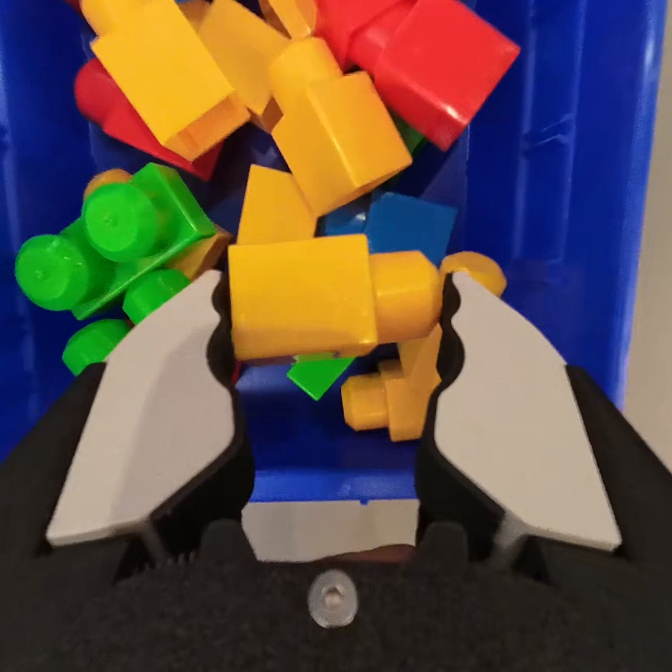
The extra depth of the spot at pixel x=16, y=22 over the yellow one-stud block near x=314, y=301 is 4.0 centimetres.
Of the spot at pixel x=599, y=191 and the spot at pixel x=671, y=153, the one farther from the camera is the spot at pixel x=671, y=153.
The camera's distance to the spot at pixel x=456, y=151 comes out to 20.0 centimetres.
The spot at pixel x=186, y=427 has a depth from the camera of 7.6 centimetres.
The range from the camera to the spot at pixel x=282, y=414 is 22.8 centimetres.
